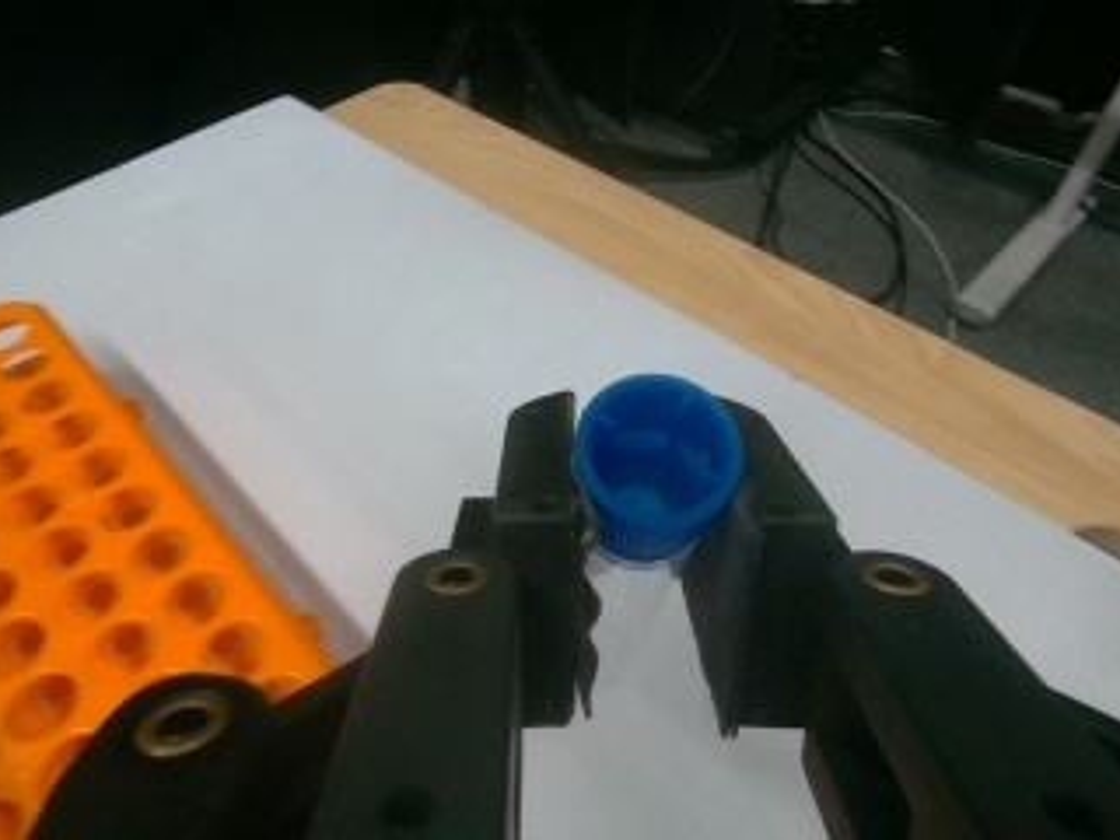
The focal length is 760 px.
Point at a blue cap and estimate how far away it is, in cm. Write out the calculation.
Location: (656, 428)
Edge pixels: (634, 376), (688, 546)
Span in the image = √((688 - 634)² + (546 - 376)²) = 178 px
Physical span ≈ 2.1 cm
Distance = focal length × physical span / span in the image = 760 × 2.1 / 178 = 9.0 cm
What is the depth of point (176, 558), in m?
0.239
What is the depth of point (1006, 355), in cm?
124.7
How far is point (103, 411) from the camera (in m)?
0.269
